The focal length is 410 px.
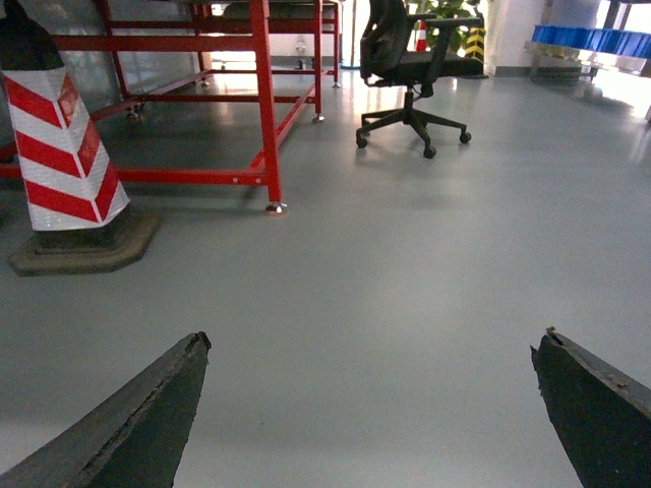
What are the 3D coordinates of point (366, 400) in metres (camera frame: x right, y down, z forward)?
(0.068, 0.286, 0.793)

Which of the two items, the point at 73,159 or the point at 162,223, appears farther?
the point at 162,223

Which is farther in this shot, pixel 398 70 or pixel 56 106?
pixel 398 70

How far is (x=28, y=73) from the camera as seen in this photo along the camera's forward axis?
3.296 ft

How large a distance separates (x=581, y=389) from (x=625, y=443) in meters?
0.012

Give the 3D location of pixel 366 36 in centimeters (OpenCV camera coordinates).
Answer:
(17.8, -110.3, 205.5)

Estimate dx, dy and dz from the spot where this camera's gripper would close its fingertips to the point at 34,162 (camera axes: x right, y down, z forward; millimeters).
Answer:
(-805, -268, 986)

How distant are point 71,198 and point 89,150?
0.471ft

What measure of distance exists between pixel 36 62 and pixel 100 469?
1.262 meters

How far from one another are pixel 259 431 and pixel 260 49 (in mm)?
1017

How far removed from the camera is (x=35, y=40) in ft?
3.246

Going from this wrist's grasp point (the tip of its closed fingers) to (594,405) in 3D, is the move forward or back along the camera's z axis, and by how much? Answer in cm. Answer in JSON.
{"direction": "back", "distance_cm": 2.3}

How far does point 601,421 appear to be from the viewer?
0.077 meters

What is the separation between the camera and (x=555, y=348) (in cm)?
9.0

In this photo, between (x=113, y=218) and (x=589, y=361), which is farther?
(x=113, y=218)

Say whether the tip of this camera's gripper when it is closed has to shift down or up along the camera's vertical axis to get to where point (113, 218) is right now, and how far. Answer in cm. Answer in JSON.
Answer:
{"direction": "up", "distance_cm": 13.0}

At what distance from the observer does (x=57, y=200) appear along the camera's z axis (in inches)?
44.56

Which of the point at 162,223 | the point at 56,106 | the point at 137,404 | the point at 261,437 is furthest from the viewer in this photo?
the point at 162,223

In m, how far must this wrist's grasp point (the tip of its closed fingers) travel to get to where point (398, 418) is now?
0.724

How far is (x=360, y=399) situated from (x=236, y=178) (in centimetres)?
91.6

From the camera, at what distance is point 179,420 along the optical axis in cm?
8.9

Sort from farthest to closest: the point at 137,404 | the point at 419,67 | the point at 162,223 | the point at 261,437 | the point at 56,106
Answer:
the point at 419,67 > the point at 162,223 > the point at 56,106 > the point at 261,437 > the point at 137,404

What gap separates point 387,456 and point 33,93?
117.7 cm

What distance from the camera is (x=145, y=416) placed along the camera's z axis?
0.077 meters

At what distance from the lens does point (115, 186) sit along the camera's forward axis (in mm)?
1255

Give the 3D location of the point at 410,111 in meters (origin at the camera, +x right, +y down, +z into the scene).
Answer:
(0.417, -0.754, 2.154)

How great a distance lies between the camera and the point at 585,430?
0.082m
